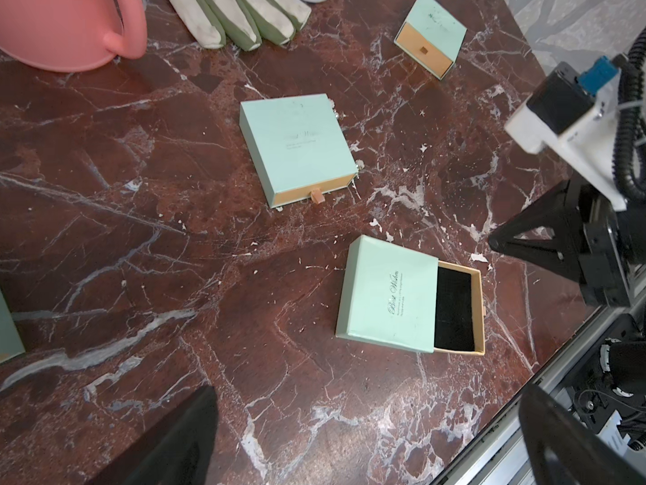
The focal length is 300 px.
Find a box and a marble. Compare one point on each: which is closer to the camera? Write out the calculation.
Box: at (410, 299), depth ≈ 30.1 cm
Marble: at (170, 286), depth ≈ 25.2 cm
Comparison: 25.2 < 30.1
Closer: marble
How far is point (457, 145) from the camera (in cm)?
45.2
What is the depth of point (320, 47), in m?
0.399
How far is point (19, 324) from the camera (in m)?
0.209
